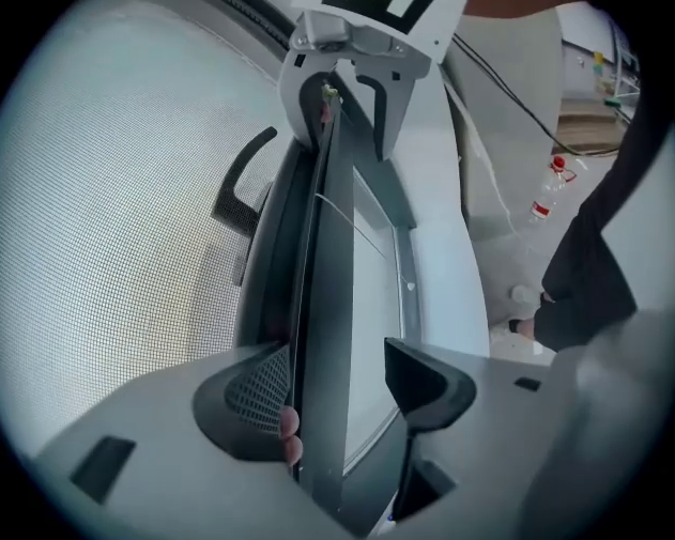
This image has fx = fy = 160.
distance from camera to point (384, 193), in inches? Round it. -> 24
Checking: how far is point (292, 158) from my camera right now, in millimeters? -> 122
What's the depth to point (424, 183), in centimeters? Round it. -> 57
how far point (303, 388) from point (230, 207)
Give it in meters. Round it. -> 0.15
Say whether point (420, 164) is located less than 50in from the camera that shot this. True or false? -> True.
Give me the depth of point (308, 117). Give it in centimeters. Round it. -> 12
